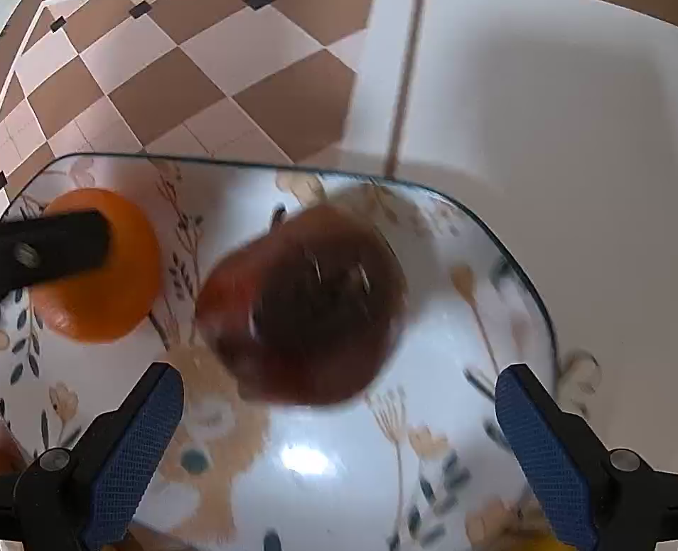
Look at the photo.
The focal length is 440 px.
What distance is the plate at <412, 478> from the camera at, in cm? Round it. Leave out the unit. 16
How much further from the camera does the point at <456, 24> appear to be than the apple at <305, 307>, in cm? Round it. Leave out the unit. 7
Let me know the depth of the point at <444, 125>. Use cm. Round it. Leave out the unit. 17
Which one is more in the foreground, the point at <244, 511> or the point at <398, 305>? point at <398, 305>
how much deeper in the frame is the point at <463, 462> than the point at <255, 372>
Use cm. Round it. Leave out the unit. 4
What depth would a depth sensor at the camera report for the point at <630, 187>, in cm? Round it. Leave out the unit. 16
